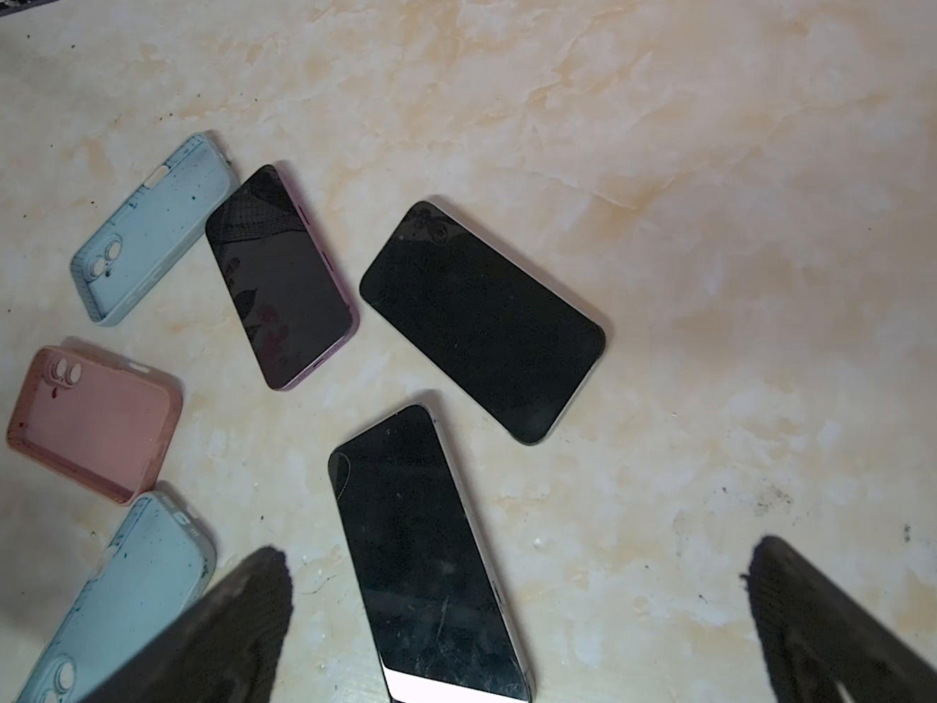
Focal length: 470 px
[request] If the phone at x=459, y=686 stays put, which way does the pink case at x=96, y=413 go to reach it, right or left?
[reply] right
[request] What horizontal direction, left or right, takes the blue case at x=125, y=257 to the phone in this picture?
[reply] right
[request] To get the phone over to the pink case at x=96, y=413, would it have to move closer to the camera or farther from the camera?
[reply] farther
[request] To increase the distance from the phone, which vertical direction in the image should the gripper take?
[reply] up
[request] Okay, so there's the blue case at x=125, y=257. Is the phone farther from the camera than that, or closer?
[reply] closer
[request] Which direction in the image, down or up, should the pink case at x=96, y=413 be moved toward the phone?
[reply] down
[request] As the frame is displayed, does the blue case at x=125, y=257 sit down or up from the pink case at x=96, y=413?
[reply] up
